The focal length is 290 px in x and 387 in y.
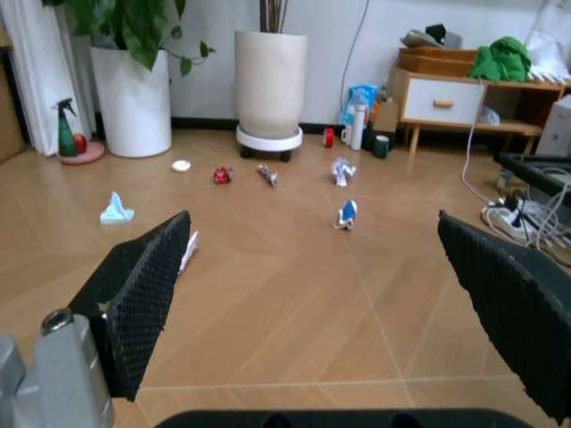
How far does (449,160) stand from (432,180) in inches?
15.95

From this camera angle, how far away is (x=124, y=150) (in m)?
1.531

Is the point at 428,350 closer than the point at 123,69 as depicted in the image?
Yes

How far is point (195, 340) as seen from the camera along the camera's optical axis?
704mm

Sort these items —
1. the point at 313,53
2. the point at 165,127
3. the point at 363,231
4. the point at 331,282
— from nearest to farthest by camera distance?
the point at 331,282 < the point at 363,231 < the point at 165,127 < the point at 313,53

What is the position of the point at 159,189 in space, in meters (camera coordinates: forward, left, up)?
(1.296, 0.556, 0.091)

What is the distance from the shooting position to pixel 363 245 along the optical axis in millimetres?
1060

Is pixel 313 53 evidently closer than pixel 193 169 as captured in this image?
No

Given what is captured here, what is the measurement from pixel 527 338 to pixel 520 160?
175.8cm

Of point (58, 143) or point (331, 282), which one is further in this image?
point (58, 143)

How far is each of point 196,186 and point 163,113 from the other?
0.484 meters

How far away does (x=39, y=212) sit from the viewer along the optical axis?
108.8 centimetres

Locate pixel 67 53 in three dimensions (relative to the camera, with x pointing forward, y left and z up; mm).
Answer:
(1432, 1084, 618)

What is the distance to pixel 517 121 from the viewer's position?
6.447 feet

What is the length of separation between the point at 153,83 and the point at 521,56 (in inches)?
86.60

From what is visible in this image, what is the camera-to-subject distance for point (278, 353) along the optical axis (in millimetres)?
689

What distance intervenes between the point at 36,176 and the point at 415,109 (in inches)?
81.12

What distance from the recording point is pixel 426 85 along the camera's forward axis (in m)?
1.732

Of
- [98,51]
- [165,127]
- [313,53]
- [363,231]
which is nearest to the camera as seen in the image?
[363,231]

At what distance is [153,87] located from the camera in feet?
4.876

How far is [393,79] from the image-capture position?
1.910m

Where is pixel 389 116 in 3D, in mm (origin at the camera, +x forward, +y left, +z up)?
(1806, -683, 474)

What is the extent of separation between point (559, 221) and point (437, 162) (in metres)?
0.714
